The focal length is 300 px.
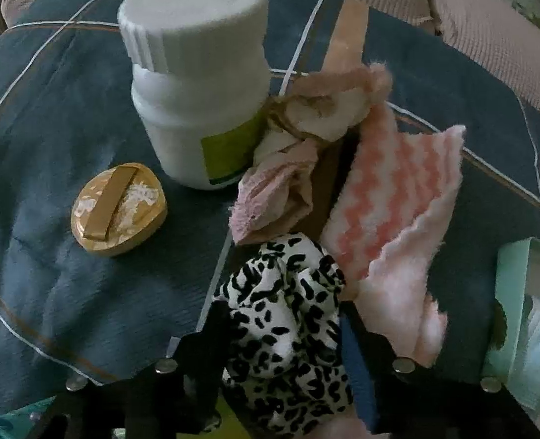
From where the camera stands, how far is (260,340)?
0.331 ft

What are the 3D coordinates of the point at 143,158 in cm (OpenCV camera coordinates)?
(-7.0, -3.4, 15.5)

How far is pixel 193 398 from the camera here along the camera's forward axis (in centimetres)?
6.6

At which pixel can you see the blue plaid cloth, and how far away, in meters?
[35,238], 0.134 meters

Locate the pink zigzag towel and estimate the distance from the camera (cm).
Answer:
(396, 208), 13.7 cm

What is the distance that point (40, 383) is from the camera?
4.26 inches

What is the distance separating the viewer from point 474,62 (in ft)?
0.766

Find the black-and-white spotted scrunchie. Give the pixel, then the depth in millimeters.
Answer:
[287,327], 100 millimeters

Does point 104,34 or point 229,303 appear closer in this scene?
point 229,303

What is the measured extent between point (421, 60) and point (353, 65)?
76 mm

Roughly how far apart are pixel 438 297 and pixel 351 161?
9.1 cm

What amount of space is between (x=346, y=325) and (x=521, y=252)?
130 mm

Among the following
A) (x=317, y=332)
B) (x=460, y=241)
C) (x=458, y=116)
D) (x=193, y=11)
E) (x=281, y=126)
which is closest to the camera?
(x=193, y=11)

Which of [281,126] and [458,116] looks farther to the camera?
[458,116]

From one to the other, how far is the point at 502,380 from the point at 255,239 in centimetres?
15.9

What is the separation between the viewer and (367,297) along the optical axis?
126 millimetres

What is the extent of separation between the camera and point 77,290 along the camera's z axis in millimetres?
129

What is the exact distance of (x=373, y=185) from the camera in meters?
0.136

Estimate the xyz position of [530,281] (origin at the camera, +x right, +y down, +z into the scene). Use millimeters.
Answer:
(189, 43, 156)

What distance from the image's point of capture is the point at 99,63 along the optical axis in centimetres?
16.7
